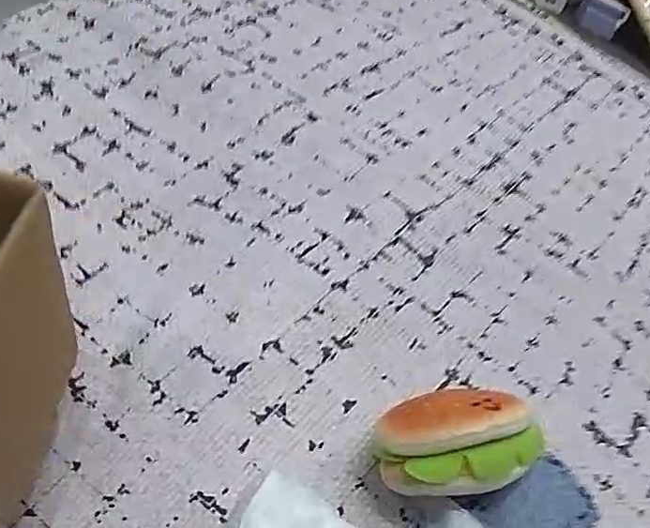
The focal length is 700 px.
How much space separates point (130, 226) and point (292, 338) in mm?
92

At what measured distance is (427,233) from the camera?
13.25 inches

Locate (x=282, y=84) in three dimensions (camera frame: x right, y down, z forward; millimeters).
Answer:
(-24, -106, 402)

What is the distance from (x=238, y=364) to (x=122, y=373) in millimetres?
44

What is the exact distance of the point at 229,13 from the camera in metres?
0.44

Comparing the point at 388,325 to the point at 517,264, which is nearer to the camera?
the point at 388,325

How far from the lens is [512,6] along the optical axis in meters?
0.56

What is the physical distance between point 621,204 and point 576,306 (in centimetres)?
11.4

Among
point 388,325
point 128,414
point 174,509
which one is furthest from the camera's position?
point 388,325

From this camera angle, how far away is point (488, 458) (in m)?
0.21

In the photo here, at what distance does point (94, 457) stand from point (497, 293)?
7.60 inches

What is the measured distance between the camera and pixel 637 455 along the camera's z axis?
10.62 inches

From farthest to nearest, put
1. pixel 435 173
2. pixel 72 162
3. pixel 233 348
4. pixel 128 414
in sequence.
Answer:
pixel 435 173 → pixel 72 162 → pixel 233 348 → pixel 128 414

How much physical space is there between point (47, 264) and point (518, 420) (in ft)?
0.50

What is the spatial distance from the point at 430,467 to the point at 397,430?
0.055 ft

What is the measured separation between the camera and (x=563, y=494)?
0.23 m

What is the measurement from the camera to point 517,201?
0.38 m

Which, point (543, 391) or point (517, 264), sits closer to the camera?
point (543, 391)

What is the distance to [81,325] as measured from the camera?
266mm

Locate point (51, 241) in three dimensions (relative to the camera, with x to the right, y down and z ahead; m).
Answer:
(-0.076, -0.008, 0.185)

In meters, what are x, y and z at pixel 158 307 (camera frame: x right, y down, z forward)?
(-0.066, 0.016, 0.276)

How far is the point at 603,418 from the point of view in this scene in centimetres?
27.9

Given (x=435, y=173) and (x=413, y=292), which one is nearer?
(x=413, y=292)
